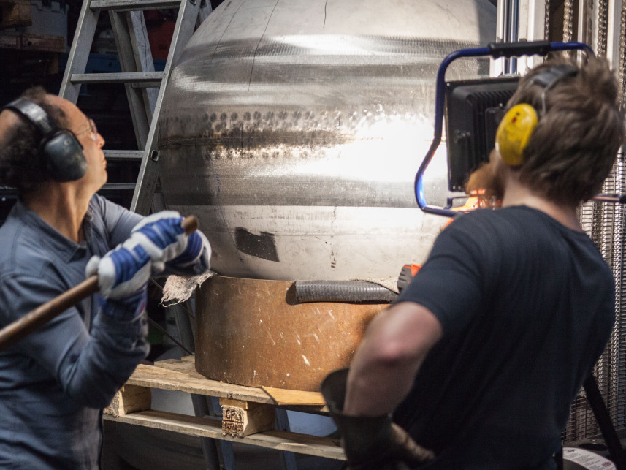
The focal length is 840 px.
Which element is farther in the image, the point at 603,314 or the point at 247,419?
the point at 247,419

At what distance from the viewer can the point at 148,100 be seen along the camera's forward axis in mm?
3819

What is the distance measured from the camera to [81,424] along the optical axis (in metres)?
1.85

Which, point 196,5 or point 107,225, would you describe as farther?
point 196,5

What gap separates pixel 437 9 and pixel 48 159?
163 centimetres

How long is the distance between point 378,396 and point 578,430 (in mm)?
2259

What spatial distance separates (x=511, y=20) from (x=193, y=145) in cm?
120

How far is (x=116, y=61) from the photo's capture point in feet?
21.4

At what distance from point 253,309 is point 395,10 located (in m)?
1.14

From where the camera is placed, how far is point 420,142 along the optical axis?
2782mm

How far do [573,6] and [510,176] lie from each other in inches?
76.6

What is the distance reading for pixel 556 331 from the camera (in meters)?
1.43

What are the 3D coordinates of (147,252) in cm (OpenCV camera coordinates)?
(-33, 4, 170)

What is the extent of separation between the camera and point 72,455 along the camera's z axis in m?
1.82

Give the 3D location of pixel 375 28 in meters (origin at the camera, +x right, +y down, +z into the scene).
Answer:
(0.21, -0.70, 2.83)

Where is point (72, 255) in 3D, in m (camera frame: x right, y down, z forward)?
(-0.53, 0.05, 1.85)

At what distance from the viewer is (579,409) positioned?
329cm

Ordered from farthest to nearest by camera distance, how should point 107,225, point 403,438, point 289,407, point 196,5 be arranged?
point 196,5, point 289,407, point 107,225, point 403,438

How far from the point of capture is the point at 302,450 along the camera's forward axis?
268 cm

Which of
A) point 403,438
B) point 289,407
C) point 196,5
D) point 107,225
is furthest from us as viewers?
point 196,5

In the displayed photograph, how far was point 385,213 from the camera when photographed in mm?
2811

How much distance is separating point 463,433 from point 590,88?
62cm

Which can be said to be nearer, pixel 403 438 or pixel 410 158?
pixel 403 438
